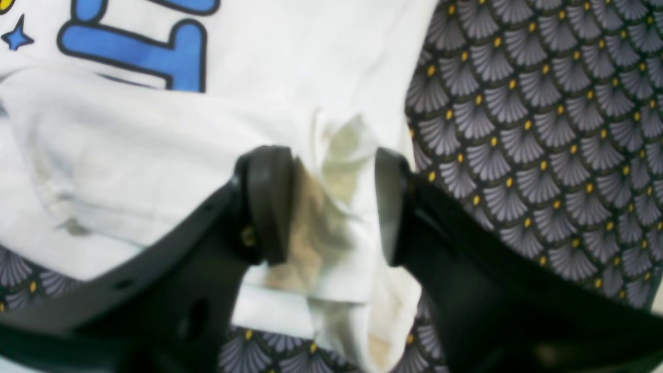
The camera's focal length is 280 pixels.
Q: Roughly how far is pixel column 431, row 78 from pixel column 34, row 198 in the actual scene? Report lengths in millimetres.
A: Roughly 221 millimetres.
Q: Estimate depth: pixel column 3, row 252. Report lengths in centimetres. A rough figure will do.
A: Roughly 14 centimetres.
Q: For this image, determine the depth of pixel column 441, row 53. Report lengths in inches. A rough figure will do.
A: Roughly 7 inches.
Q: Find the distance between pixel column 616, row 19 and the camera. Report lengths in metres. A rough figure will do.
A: Roughly 0.20 metres.
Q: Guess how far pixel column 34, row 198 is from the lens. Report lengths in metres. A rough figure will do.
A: Roughly 0.14 metres.
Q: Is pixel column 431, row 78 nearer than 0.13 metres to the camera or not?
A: No.
